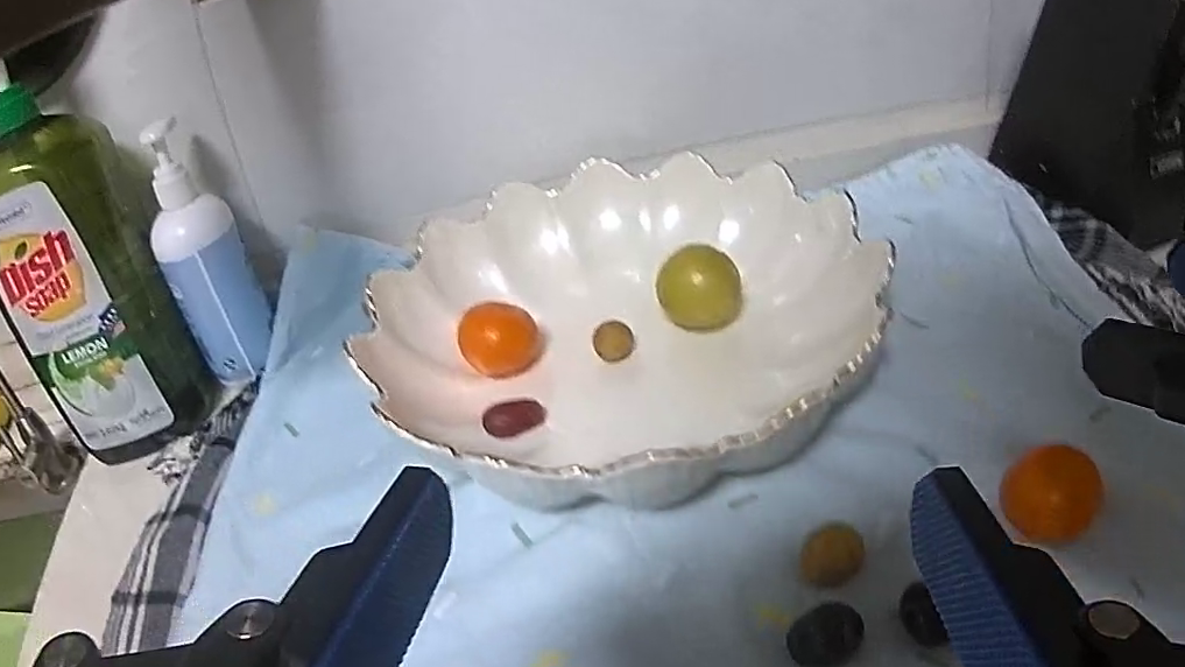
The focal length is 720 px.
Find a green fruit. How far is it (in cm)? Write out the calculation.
Pixel: (698, 285)
Endpoints: (655, 287), (741, 287)
Apparent span = 741 - 655 = 86 px
True span ≈ 4.8 cm
Distance from the camera = focal length * true span / apparent span = 720 * 4.8 / 86 = 40.2 cm
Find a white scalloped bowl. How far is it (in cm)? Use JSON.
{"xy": [640, 432], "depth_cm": 35.0}
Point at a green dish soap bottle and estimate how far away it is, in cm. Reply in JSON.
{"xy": [83, 295], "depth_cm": 30.8}
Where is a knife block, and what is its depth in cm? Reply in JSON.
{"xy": [1086, 137], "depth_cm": 44.3}
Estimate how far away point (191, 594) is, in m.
0.27
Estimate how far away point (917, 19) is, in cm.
51.4
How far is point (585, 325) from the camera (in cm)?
43.0
